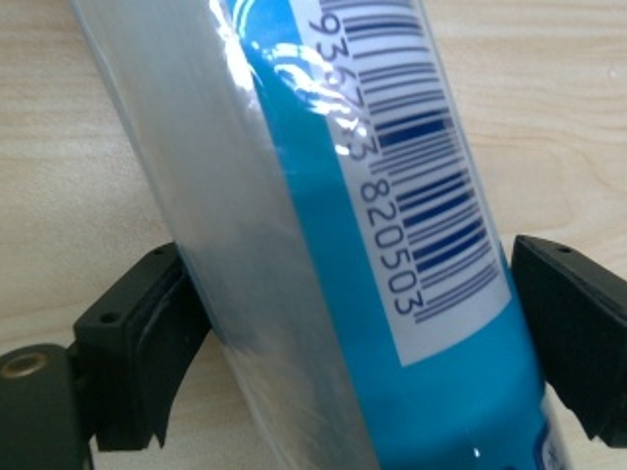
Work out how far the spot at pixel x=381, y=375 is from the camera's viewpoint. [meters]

0.063 m

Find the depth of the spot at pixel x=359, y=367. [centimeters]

6.3 cm

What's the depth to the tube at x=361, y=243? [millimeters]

60 mm

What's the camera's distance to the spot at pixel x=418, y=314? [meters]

0.063 m

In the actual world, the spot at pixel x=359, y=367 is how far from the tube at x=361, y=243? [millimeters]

18 mm

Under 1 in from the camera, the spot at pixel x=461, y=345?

no

